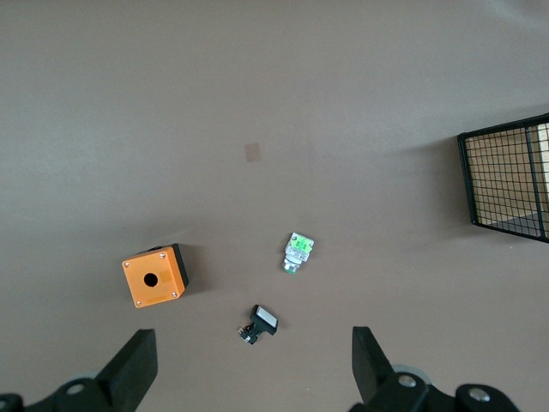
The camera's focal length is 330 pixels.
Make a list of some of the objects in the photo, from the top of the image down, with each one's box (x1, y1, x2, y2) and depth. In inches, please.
- green electrical switch block: [283, 233, 314, 274]; 21.4 in
- orange box: [122, 244, 189, 308]; 20.0 in
- black electrical connector: [238, 305, 278, 344]; 21.8 in

